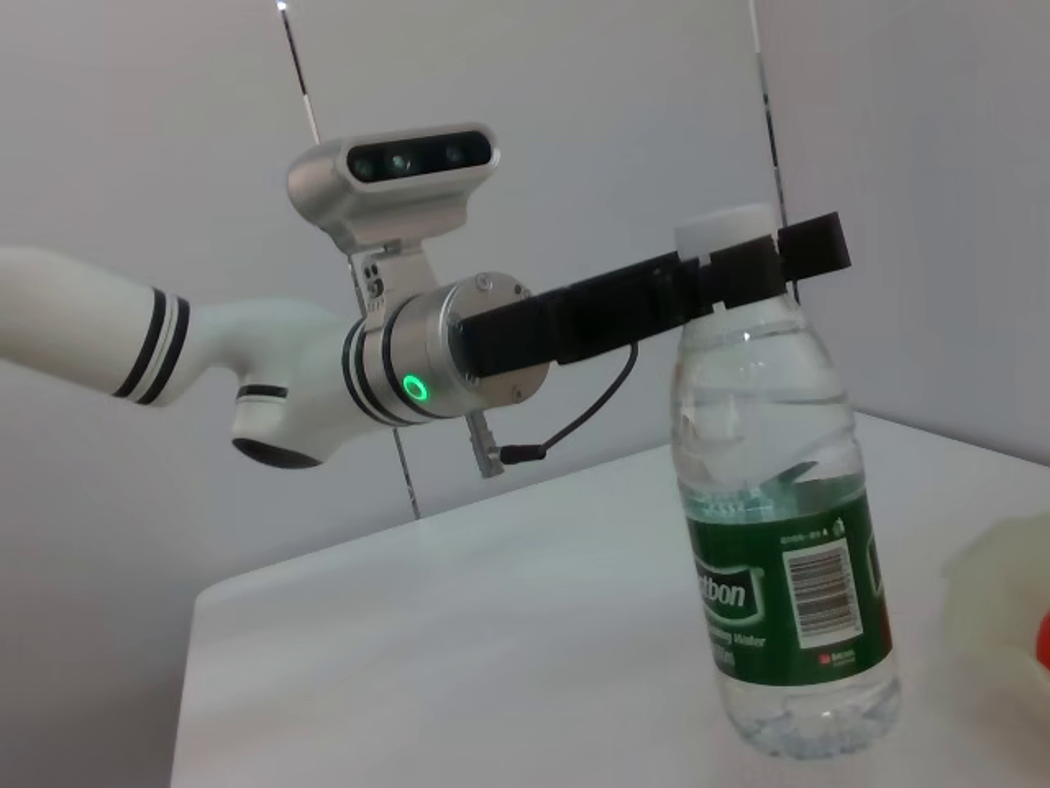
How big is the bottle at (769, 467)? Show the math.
Actual span: about 15.9 cm
Endpoints: (737, 306), (827, 756)
Span in pixels = sqrt((827 - 737)^2 + (756 - 306)^2) = 459 px
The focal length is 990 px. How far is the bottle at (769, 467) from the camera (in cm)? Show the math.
Distance = focal length * actual span / span in pixels = 990 * 15.9 / 459 = 34.3 cm
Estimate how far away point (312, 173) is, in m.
0.408
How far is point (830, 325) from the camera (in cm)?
91.6
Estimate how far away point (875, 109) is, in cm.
76.6
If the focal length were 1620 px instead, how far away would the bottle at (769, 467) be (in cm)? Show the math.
Distance = focal length * actual span / span in pixels = 1620 * 15.9 / 459 = 56.1 cm
